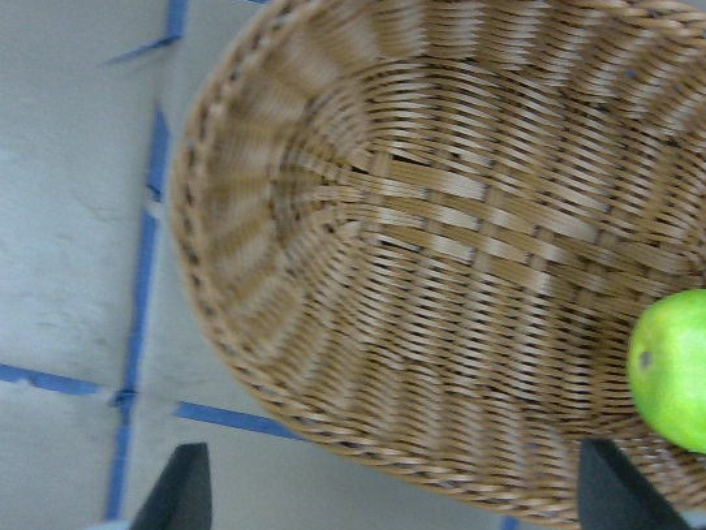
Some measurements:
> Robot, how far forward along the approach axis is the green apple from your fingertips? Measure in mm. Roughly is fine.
126
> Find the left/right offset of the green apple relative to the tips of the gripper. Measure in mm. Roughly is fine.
154 to the right
